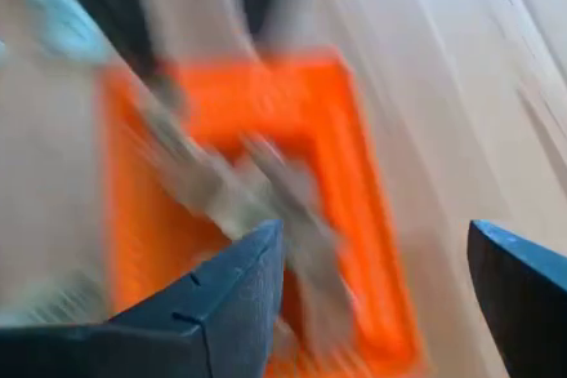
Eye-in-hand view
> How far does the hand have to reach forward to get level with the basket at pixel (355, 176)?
9.7 centimetres
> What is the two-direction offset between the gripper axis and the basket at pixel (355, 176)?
left 0.4 centimetres / down 2.2 centimetres
